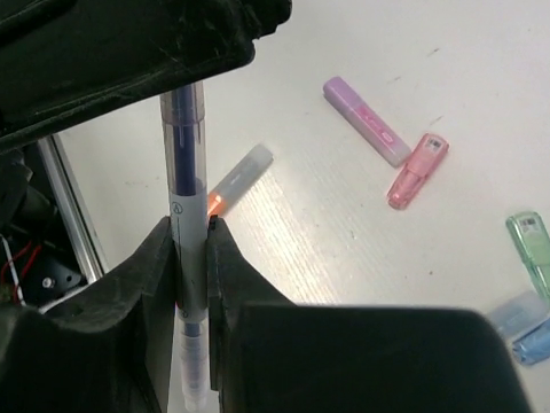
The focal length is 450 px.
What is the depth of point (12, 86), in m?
0.112
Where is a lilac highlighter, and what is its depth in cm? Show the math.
Location: (342, 96)
Edge pixels: (327, 82), (404, 159)
Size in the image = √((404 − 327)² + (159 − 82)²) = 109 px
Actual size ≈ 11.7 cm
Distance = focal length × actual size / size in the image = 450 × 11.7 / 109 = 48.3 cm
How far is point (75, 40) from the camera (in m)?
0.099
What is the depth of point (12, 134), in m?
0.116
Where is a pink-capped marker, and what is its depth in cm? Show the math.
Location: (431, 149)
Edge pixels: (394, 208), (440, 136)
Size in the image = √((440 − 394)² + (208 − 136)²) = 85 px
Actual size ≈ 8.6 cm
Distance = focal length × actual size / size in the image = 450 × 8.6 / 85 = 45.5 cm
